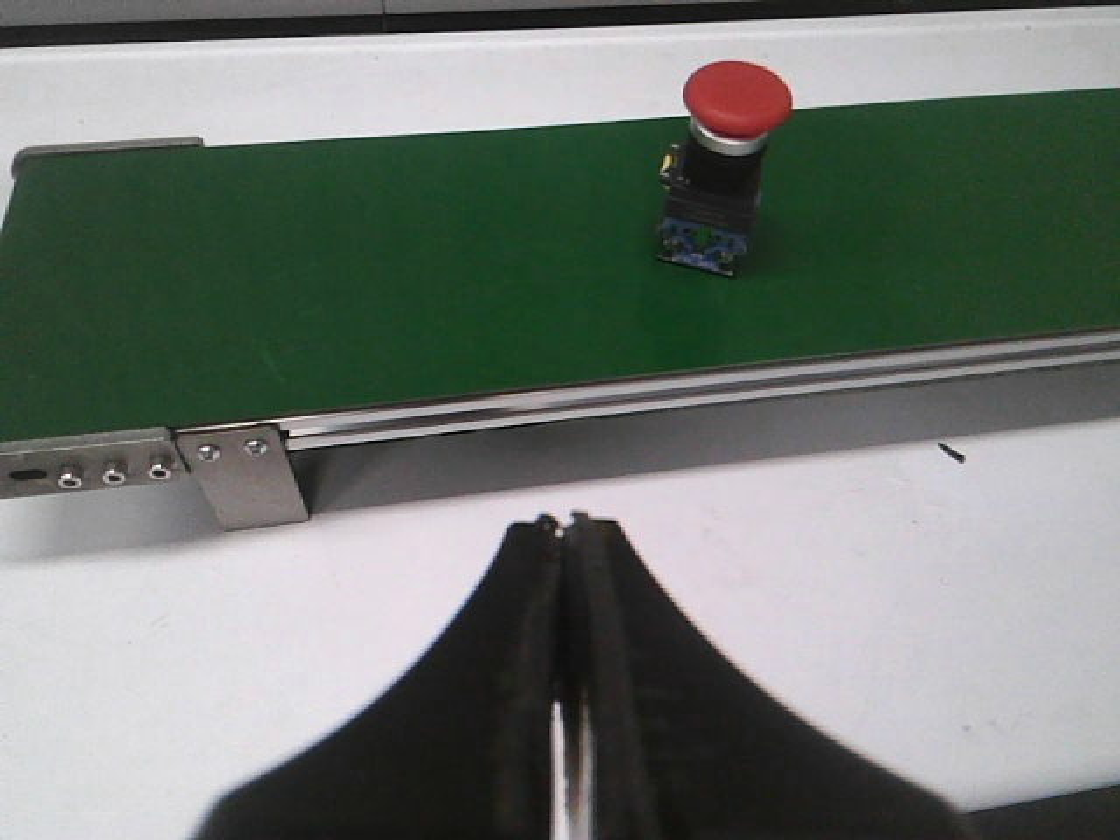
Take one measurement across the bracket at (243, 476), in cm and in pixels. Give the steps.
Actual span ≈ 3.7 cm
Endpoints: (201, 491), (289, 461)
Apparent span = √((289 − 201)² + (491 − 461)²) = 93 px
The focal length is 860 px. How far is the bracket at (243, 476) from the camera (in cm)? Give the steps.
Depth = focal length × actual span / apparent span = 860 × 3.7 / 93 = 34.2 cm
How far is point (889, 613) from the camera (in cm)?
35.0
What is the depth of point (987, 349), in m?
0.344
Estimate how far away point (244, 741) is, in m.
0.306
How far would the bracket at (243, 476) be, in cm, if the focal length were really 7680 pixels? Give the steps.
Depth = focal length × actual span / apparent span = 7680 × 3.7 / 93 = 305.5 cm
